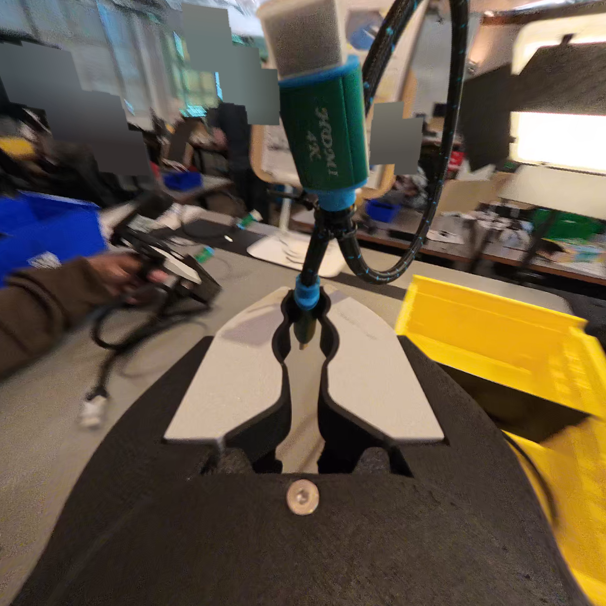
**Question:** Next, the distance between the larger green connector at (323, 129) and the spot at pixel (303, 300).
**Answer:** About 6.2 centimetres.

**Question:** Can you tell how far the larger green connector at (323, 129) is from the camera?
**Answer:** About 7.0 centimetres.

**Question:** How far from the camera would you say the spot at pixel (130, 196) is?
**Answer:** About 226.4 centimetres.

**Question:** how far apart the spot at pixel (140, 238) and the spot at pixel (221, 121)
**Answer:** About 475.6 centimetres.

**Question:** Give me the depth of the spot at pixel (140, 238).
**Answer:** About 45.6 centimetres.

